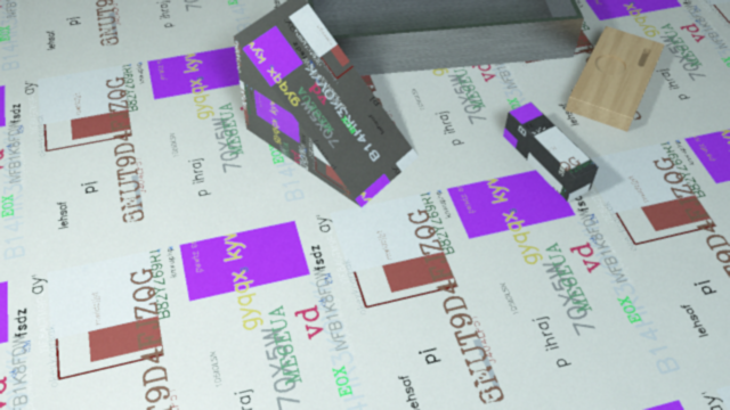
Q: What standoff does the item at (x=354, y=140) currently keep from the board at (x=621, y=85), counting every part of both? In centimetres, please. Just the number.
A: 15.9
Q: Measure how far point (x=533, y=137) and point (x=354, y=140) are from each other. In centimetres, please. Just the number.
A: 16.0
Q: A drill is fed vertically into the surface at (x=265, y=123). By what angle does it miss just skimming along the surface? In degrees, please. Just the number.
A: 0
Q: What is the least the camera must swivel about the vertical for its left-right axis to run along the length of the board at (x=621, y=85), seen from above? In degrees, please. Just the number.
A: 63
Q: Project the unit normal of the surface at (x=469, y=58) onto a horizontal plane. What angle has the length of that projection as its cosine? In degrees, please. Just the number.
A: 0
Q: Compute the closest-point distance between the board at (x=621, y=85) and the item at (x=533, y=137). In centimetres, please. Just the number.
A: 4.8
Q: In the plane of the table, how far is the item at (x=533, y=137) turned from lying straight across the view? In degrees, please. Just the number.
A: 59
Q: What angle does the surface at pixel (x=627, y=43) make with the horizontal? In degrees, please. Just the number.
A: 0
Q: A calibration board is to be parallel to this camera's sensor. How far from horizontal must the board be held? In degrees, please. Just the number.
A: 39
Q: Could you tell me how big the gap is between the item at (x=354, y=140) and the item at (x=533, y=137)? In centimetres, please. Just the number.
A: 8.5
